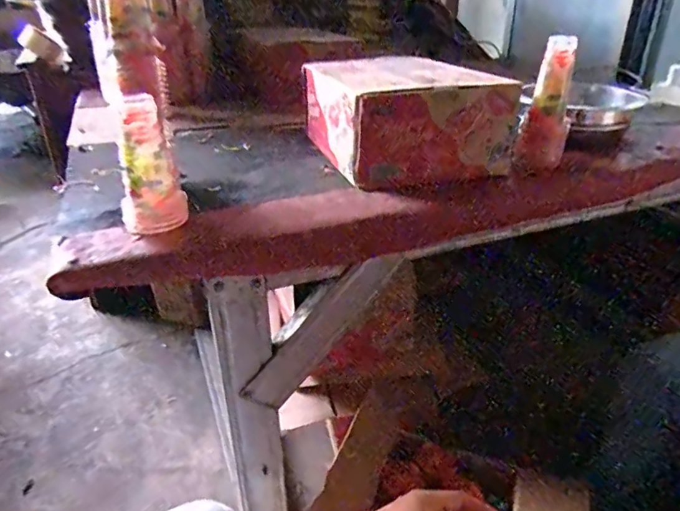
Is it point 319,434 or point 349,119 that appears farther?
point 319,434

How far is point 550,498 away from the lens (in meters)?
0.855

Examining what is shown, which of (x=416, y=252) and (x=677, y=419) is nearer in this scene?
(x=416, y=252)

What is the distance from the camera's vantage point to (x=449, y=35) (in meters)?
1.762

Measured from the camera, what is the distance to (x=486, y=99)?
2.249ft

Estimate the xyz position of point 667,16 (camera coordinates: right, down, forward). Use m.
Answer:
(0.826, -0.603, 1.246)

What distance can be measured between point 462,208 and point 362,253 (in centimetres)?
17.2

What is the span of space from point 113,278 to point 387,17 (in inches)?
58.09

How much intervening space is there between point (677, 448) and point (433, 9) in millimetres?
1518

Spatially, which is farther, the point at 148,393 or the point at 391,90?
the point at 148,393

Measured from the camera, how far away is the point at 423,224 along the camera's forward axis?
691 millimetres

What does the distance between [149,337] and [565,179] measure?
1202 millimetres

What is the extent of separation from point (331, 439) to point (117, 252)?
685mm

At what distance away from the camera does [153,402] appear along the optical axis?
4.006ft

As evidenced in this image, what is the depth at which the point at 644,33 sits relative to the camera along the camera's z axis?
50.27 inches

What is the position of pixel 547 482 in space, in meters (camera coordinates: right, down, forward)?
(0.368, 0.403, 0.875)

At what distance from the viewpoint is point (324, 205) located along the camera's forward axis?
628mm

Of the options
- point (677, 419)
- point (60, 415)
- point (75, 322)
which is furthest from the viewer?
point (75, 322)

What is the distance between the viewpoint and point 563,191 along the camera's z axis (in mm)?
765

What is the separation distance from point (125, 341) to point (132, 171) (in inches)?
40.91

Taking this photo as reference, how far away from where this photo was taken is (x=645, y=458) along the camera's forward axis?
2.785ft

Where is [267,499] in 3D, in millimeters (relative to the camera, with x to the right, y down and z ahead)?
(-119, 401, 812)

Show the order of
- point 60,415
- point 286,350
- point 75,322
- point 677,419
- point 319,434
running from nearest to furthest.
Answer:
point 286,350 → point 677,419 → point 319,434 → point 60,415 → point 75,322
